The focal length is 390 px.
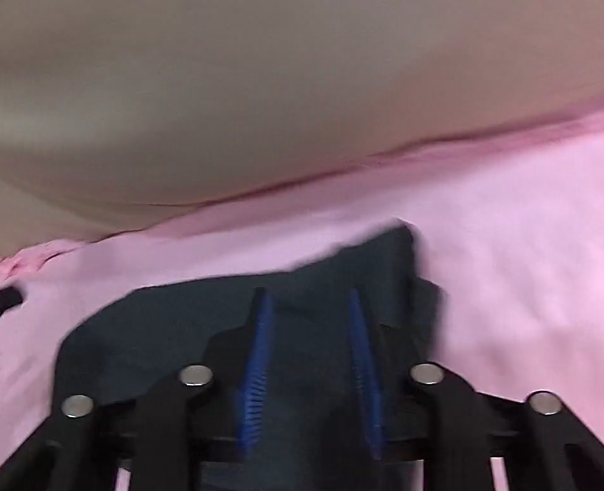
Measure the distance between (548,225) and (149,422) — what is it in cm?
29.9

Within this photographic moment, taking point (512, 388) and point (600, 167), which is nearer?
point (512, 388)

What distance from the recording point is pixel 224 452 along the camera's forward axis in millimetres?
71

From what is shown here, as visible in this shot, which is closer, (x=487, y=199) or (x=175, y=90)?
(x=175, y=90)

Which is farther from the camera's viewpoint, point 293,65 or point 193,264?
point 193,264

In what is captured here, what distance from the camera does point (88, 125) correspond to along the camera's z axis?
242 millimetres

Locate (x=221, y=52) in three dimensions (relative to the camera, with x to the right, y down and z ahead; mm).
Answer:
(-47, -110, 203)

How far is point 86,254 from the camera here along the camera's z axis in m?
0.467

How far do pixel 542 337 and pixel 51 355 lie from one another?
0.587 m

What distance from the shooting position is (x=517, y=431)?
0.068 metres

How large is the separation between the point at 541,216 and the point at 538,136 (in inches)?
2.71

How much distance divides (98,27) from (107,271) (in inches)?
15.21

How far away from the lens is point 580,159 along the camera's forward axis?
26.2 cm

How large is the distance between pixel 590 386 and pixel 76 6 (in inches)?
15.04

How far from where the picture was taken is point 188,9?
0.586ft

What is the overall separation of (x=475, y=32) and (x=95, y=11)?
0.221 metres

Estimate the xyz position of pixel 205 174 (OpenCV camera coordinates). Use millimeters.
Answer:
(-77, -56, 305)

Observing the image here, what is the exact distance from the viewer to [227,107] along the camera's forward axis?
242 mm

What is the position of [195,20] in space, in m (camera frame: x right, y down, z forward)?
(-0.060, -0.122, 0.185)

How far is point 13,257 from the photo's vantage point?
1.858 ft

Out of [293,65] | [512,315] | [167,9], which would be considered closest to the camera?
[167,9]

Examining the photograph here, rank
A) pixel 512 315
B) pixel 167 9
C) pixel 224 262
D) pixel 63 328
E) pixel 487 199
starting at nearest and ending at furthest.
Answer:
pixel 167 9 < pixel 512 315 < pixel 487 199 < pixel 224 262 < pixel 63 328

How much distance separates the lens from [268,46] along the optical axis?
20.2 centimetres
